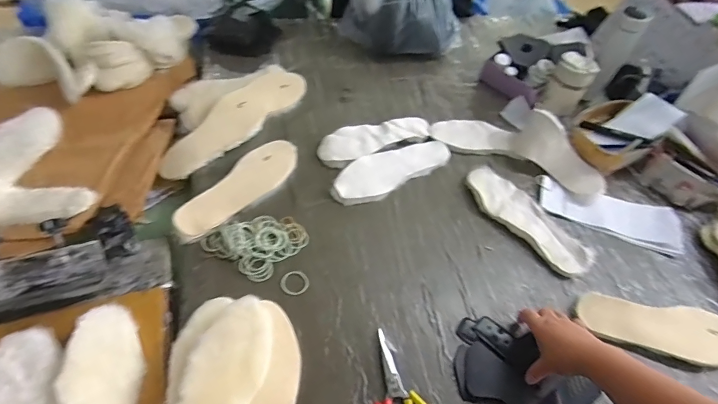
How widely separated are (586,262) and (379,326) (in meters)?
0.40

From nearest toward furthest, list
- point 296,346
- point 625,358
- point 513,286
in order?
1. point 625,358
2. point 296,346
3. point 513,286

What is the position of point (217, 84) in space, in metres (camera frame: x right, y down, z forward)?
(-0.308, -0.254, 0.851)

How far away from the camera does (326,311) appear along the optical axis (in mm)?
627

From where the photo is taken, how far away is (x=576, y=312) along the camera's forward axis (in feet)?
2.11

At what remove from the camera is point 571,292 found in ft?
2.24

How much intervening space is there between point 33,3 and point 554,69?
1265 mm

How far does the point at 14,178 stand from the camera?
679mm

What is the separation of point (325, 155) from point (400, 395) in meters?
0.47

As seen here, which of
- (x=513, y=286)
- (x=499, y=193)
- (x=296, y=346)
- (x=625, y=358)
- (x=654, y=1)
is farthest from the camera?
(x=654, y=1)

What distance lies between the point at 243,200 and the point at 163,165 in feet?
0.59

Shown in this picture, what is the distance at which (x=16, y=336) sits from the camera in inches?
20.61

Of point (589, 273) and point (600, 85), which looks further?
point (600, 85)

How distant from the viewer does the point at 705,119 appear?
0.80 meters

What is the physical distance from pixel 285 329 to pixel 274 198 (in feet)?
0.87

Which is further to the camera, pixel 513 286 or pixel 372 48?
pixel 372 48

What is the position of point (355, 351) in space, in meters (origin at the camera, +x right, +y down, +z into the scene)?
(-0.005, 0.225, 0.589)

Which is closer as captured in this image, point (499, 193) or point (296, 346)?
point (296, 346)

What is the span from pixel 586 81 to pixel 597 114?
7.8 cm

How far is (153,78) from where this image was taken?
0.90 m

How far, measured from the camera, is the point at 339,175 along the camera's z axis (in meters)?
0.78

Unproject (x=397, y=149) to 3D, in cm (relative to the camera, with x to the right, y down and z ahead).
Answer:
(8.1, -11.1, 82.7)

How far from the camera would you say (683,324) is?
0.62 meters
